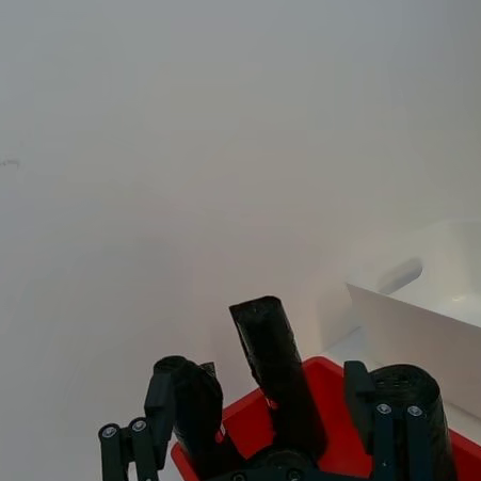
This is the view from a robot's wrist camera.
The width of the black roll at [261, 321] is 4.1 cm.
In real life, the black roll at [261, 321] is about 15.0 cm long.
